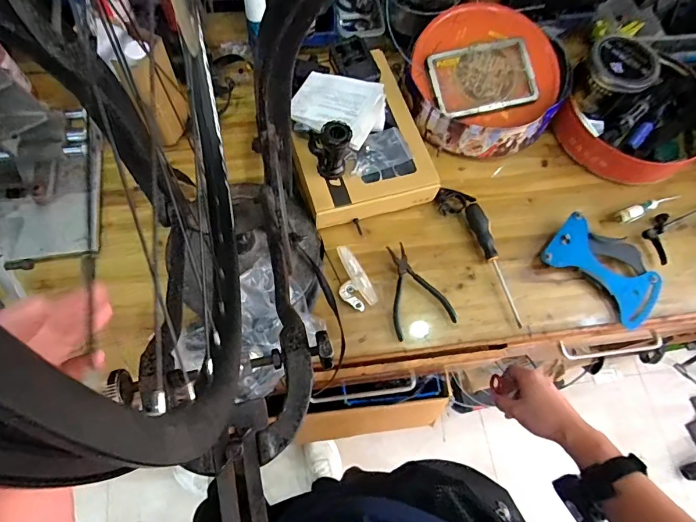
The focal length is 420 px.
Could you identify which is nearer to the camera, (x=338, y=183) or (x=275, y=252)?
(x=275, y=252)

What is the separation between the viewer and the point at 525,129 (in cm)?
76.8

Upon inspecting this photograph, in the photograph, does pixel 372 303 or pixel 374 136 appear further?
pixel 374 136

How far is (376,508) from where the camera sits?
0.353 m

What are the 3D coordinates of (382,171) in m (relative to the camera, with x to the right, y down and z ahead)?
(0.058, -0.153, 0.731)

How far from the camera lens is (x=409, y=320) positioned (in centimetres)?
69.1

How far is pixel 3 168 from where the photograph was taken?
2.223 ft

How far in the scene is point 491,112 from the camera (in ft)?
2.557

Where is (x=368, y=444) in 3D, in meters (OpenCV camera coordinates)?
(0.066, 0.612, 1.360)

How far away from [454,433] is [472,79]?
1063 mm

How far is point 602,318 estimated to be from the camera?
2.375 feet

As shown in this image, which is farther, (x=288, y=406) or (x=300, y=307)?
(x=300, y=307)

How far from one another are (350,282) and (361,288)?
0.067ft

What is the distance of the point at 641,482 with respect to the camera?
0.462 m

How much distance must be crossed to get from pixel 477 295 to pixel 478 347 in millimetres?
90

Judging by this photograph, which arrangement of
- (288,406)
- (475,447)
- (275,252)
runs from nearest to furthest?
(288,406) < (275,252) < (475,447)

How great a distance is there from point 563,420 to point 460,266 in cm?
29.0

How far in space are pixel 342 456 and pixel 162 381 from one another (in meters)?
1.215

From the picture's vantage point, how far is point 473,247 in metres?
0.750

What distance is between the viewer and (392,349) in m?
0.681

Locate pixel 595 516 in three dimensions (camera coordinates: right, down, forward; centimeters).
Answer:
(28.6, 29.7, 48.8)

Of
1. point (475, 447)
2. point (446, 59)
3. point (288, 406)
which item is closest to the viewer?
point (288, 406)

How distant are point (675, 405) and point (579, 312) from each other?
47.87 inches
